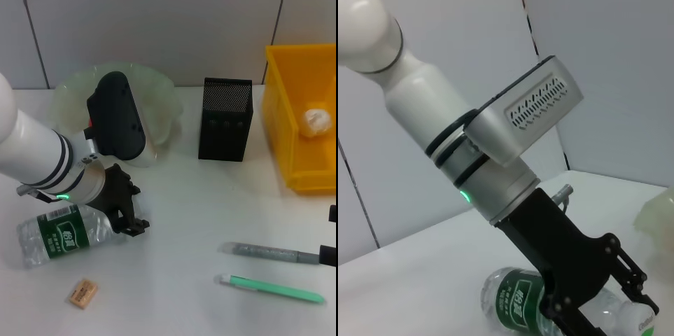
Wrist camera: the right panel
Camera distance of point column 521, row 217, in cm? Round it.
40 centimeters.

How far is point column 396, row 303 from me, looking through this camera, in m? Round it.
0.67 meters.

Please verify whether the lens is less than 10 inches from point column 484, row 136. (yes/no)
No.

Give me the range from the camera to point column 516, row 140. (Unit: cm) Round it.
36 centimeters.

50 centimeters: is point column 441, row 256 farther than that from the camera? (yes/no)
Yes.

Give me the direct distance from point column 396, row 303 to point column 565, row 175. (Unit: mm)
459 millimeters.

